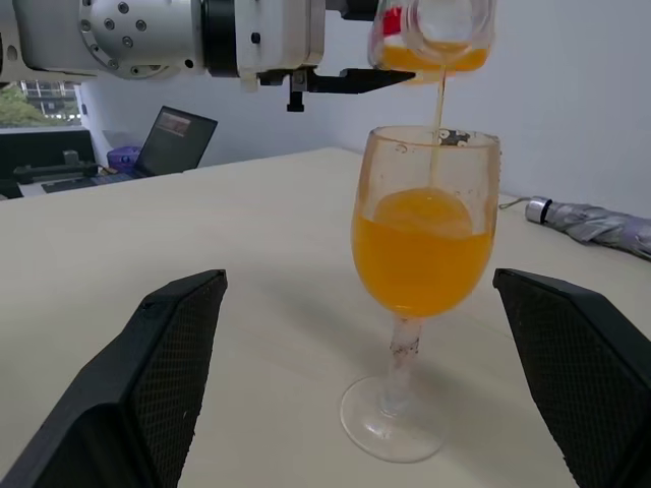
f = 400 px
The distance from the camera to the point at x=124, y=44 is 10 inches.
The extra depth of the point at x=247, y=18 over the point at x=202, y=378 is 6 inches.
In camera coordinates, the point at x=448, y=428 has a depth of 10 inches.
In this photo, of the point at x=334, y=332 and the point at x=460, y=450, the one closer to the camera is the point at x=460, y=450.
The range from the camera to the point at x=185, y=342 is 3 inches.
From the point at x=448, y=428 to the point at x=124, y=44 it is 12 inches.
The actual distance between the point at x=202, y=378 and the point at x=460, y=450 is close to 8 inches.
